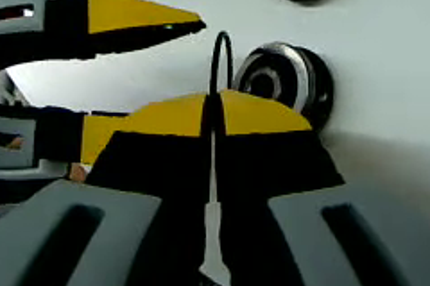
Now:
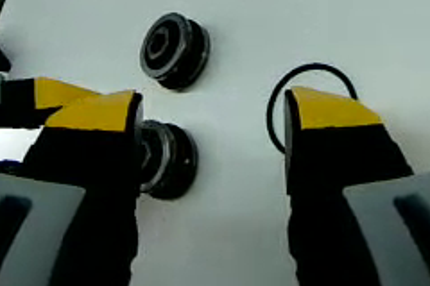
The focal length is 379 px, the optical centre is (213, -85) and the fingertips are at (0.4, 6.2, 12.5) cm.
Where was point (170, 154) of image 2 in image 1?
[309, 85]
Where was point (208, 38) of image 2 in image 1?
out of view
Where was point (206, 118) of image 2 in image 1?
[350, 40]
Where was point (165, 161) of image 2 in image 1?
[304, 99]
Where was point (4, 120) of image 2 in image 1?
[51, 50]
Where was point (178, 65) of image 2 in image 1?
out of view
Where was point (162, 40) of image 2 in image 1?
out of view
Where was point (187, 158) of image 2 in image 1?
[327, 90]
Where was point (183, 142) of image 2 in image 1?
[321, 70]
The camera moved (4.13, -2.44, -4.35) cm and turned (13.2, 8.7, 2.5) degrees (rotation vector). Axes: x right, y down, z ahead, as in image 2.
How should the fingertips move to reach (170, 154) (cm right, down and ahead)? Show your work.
Same point in image 1: (309, 85)
Lens distortion: too large to triangulate
Estimated depth ~ 15.5 cm
Right of the camera ~ -2.0 cm
Down from the camera ~ 11.5 cm
Offset = (right, down, depth) - fingertips = (-2.0, 11.5, 15.5) - (0.4, 6.2, 12.5) = (-2.4, 5.3, 3.0) cm
If I closed now, would that point be between the fingertips? no
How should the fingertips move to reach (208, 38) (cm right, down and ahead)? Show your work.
Same point in image 1: out of view, so can't triangulate
Estimated depth ~ 21.3 cm
Right of the camera ~ -0.3 cm
Down from the camera ~ 7.2 cm
Offset = (right, down, depth) - fingertips = (-0.3, 7.2, 21.3) - (0.4, 6.2, 12.5) = (-0.7, 1.0, 8.8) cm
If I closed now, would that point be between the fingertips? no
